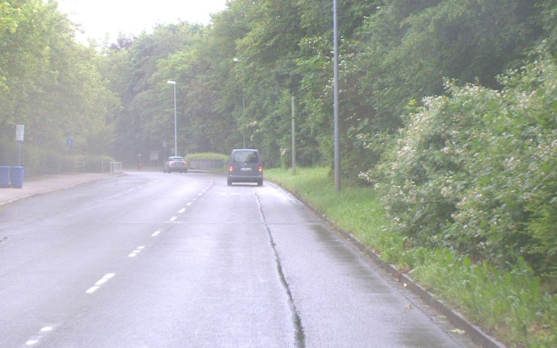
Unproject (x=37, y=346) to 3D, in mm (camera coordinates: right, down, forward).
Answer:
(-1843, 1309, 12093)

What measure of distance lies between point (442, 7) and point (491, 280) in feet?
75.1

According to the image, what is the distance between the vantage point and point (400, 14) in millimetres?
42315

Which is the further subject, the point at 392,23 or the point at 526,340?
the point at 392,23

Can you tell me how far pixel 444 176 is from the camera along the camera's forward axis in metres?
21.5

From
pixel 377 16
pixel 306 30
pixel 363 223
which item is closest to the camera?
pixel 363 223

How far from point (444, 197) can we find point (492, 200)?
317 centimetres

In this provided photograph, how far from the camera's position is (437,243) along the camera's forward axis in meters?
21.0

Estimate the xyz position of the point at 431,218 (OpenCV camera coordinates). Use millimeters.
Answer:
(2208, 639, 22775)

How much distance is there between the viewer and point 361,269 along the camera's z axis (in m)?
20.7

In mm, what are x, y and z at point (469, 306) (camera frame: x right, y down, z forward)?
(1768, 1223, 14706)

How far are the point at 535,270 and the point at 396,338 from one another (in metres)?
1.94

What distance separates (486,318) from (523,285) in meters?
0.85

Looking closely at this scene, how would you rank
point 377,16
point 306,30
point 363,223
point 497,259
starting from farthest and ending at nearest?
point 306,30 > point 377,16 > point 363,223 > point 497,259

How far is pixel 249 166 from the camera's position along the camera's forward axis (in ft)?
254

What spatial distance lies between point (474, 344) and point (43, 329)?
3.68 meters

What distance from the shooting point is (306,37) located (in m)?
55.8

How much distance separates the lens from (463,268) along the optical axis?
1643 centimetres

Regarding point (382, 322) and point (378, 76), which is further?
point (378, 76)

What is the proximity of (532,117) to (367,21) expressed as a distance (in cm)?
3358

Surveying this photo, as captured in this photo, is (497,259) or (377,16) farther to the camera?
(377,16)

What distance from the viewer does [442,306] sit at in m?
15.9

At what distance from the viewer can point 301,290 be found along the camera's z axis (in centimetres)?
1782
